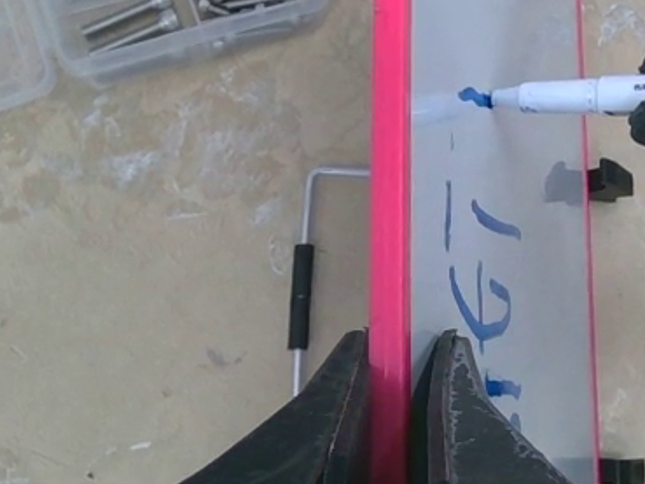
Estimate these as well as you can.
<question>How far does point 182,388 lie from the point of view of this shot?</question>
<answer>38.3 centimeters</answer>
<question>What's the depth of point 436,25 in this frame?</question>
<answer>15.1 centimeters</answer>
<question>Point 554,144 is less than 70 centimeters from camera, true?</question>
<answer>Yes</answer>
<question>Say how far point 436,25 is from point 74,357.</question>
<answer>29.2 centimeters</answer>
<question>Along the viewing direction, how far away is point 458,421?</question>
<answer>9.8 centimeters</answer>
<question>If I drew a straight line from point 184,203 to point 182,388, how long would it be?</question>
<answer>9.2 centimeters</answer>
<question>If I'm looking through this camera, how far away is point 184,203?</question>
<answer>39.8 centimeters</answer>
